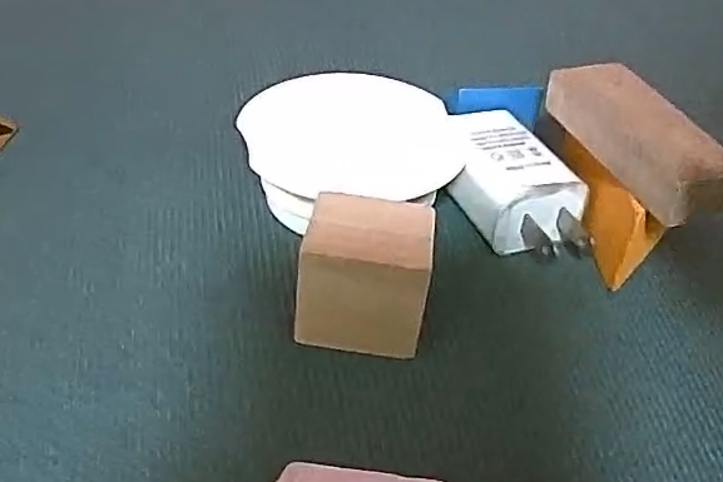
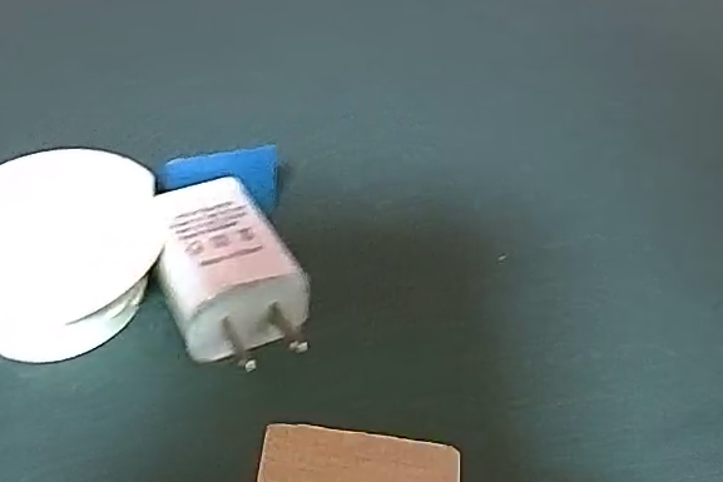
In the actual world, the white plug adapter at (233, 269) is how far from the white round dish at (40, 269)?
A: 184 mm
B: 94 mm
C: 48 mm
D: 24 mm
C
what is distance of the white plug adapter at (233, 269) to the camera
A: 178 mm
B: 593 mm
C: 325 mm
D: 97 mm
A
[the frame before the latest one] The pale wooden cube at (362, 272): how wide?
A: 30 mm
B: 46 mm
A
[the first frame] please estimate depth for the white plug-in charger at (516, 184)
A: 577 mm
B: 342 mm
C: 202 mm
C
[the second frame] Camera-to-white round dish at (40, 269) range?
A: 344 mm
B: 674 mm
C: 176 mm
C
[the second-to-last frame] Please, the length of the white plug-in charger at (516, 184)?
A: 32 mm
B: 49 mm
B
